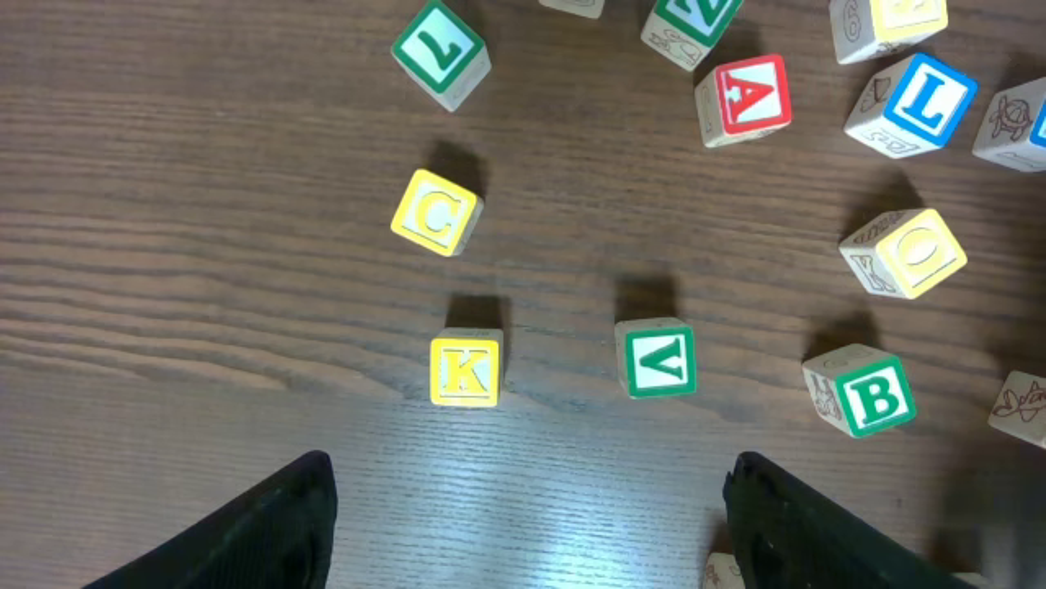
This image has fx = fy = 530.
- In the camera image, is it false that the yellow cube at (437, 213) isn't on the block at (917, 97)'s left?
- Yes.
- Would a person facing the camera need to reach to their left to get the block at (917, 97)?
- Yes.
- Rotating the picture 90 degrees counterclockwise, which would sit farther left, the yellow cube at (437, 213) or the block at (917, 97)?
- The block.
